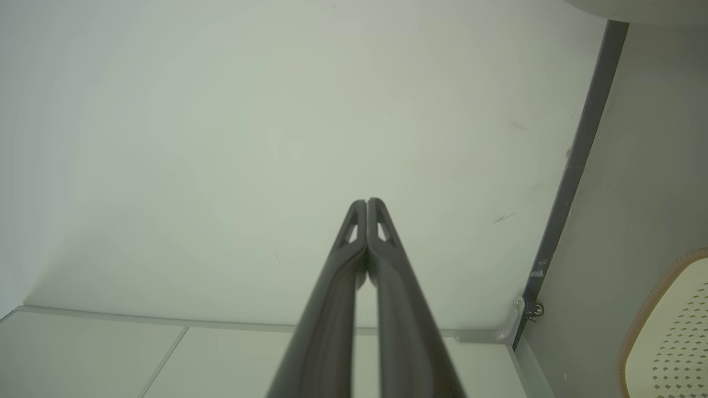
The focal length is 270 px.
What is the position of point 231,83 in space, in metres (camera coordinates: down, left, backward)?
(-0.272, 0.288, -0.649)

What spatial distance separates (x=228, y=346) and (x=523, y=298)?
3.343ft

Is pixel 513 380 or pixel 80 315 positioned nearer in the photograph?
pixel 513 380

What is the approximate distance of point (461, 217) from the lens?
2.631 ft

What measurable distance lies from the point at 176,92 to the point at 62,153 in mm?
427

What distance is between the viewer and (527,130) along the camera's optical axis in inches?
26.55

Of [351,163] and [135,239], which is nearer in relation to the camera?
[351,163]

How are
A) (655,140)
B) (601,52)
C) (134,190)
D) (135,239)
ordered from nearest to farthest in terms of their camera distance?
(655,140)
(601,52)
(134,190)
(135,239)

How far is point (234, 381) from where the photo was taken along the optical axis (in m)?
0.84

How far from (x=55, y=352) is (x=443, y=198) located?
138.6 cm

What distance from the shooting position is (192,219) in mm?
839

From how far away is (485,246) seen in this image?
846 mm

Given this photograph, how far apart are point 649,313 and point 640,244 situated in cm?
25.0

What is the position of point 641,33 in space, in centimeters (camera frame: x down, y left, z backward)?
(-33.5, -59.1, -52.3)

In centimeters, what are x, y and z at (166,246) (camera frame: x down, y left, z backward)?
(16.2, 61.1, -89.0)

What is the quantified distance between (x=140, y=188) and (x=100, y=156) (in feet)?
0.43

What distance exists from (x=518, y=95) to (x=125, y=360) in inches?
55.24

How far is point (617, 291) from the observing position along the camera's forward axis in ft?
1.97

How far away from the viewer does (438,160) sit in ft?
2.37

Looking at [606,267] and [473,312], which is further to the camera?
[473,312]

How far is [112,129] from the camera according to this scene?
27.95 inches

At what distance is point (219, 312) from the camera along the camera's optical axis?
1.03 meters

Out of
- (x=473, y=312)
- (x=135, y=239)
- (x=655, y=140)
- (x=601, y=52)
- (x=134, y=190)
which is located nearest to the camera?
(x=655, y=140)
